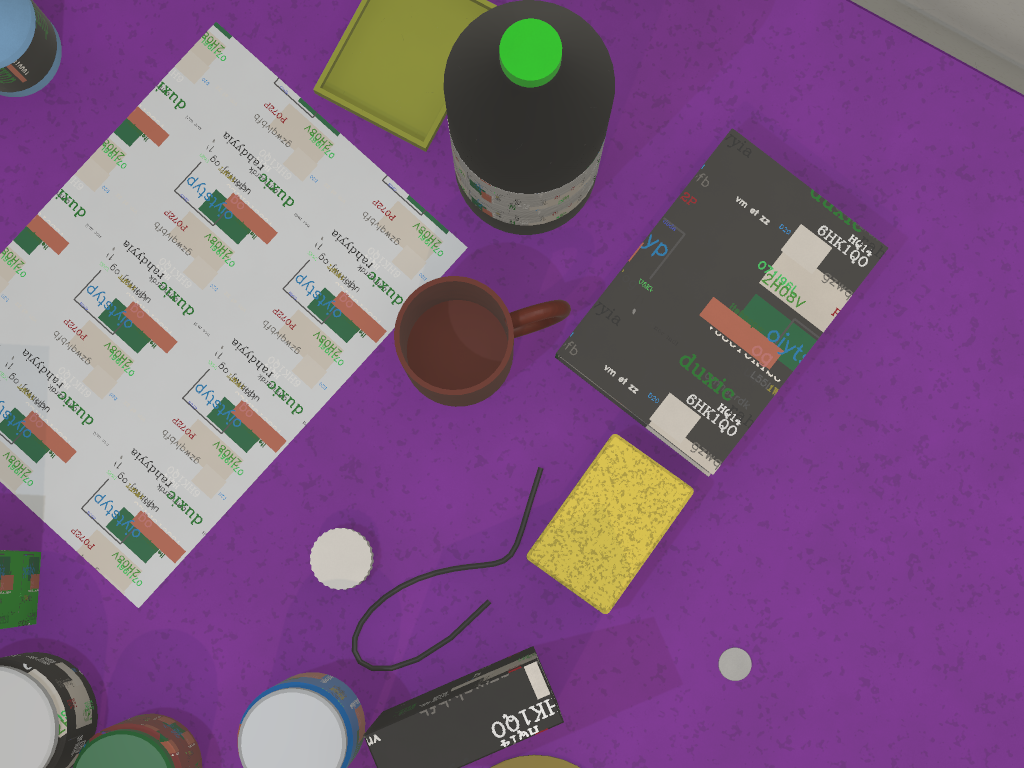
How far apart, point to point, are the coin at (735, 664) and the spot at pixel (379, 73)? Answer: It comes to 42 centimetres.
How far does the camera sit from the sponge at (610, 524)? Answer: It's 132 centimetres away.
What's the distance from my viewpoint to the coin at (735, 664)? Answer: That's 135 centimetres.
Work out how far the box at (467, 717) is from the camera's viewpoint. Answer: The camera is 117 centimetres from the box at (467, 717).
How far is the spot at pixel (379, 73) from me, looking through this camera? Answer: 137 centimetres, roughly.
Judging from the image, how far is the box at (467, 717) from the spot at pixel (866, 36)? Answer: ~51 centimetres
